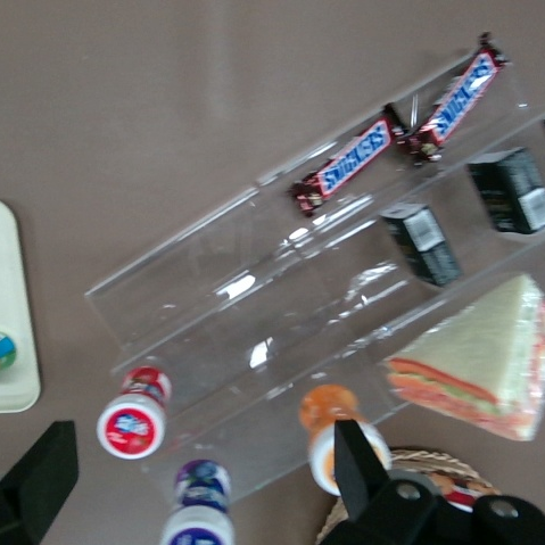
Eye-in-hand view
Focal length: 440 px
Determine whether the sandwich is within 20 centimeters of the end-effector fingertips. No
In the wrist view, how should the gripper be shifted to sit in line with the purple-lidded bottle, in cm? 2.1 centimeters left and 15.4 centimeters down to line up with the purple-lidded bottle.
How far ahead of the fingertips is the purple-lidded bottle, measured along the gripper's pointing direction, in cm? 17.8 centimeters forward.
